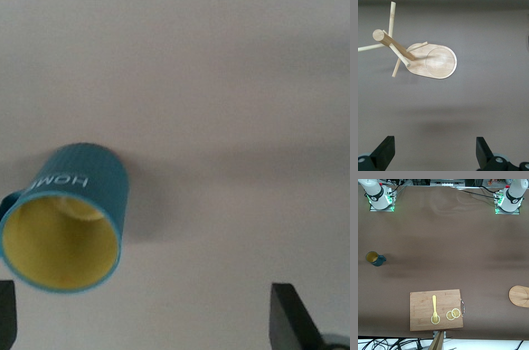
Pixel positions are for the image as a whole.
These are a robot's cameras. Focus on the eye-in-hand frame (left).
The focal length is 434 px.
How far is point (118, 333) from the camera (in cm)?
44.0
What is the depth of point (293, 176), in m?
0.376
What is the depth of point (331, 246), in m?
0.401
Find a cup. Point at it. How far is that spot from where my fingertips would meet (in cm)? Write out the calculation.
Where the fingertips would meet: at (147, 292), depth ≈ 16.4 cm
Cup: at (67, 217), depth ≈ 38.8 cm
Forward = object depth - fingertip depth = 38.8 - 16.4 = 22.4 cm
Right of the fingertips ≈ -8.6 cm
Down from the fingertips ≈ 1.4 cm
Distance = √(forward² + right² + down²) = √(22.4² + (-8.6)² + 1.4²) = 24.0 cm
